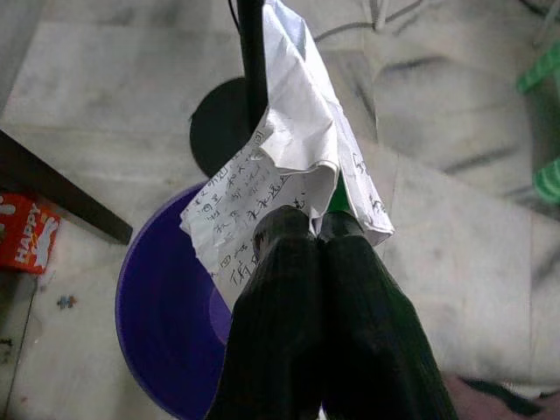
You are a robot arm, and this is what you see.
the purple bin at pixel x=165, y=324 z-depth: 0.446 metres
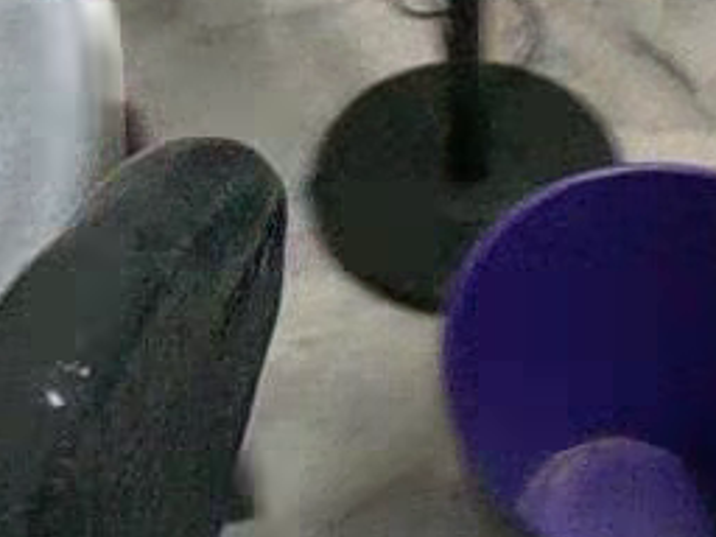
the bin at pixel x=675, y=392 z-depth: 0.861 metres
